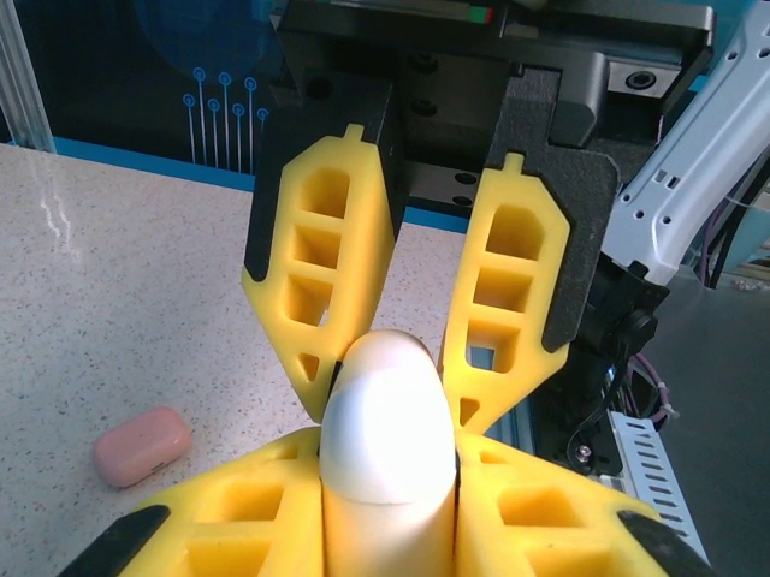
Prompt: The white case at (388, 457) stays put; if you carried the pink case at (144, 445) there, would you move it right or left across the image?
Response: right

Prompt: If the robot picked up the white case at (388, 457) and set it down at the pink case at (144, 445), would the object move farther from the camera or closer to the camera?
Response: farther

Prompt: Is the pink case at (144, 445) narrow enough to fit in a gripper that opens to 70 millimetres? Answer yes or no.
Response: yes

